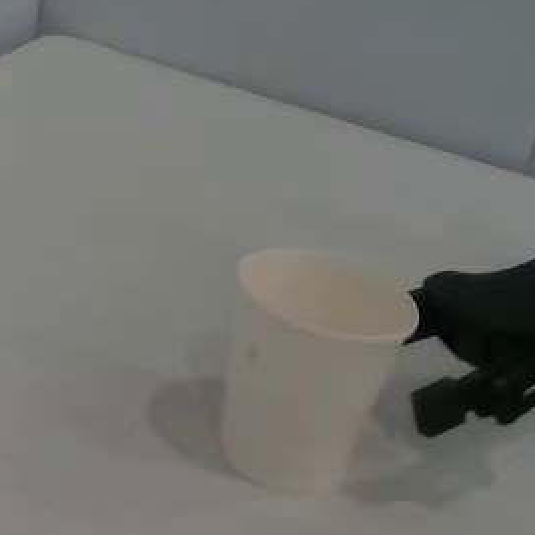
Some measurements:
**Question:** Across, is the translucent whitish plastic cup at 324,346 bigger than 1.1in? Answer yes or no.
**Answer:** Yes.

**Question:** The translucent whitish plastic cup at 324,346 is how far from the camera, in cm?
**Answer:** Estimated at 45.2cm.

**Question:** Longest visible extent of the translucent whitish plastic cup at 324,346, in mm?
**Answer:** About 99mm.

